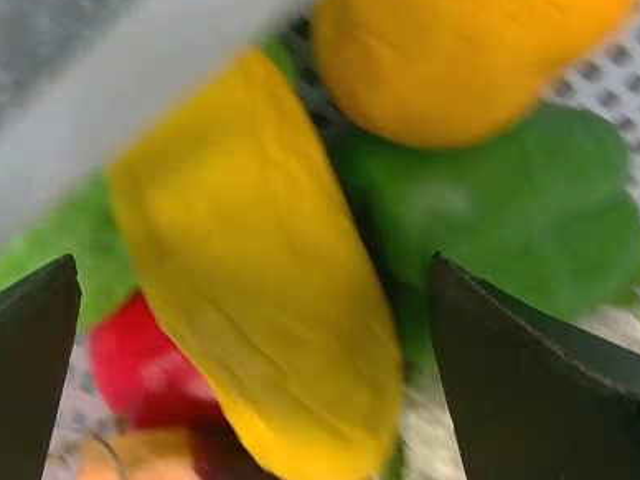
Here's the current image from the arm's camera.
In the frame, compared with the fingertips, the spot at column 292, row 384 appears lower.
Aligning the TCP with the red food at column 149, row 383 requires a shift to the left.
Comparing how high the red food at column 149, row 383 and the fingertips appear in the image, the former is lower.
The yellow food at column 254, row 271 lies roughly 2.6 cm from the fingertips.
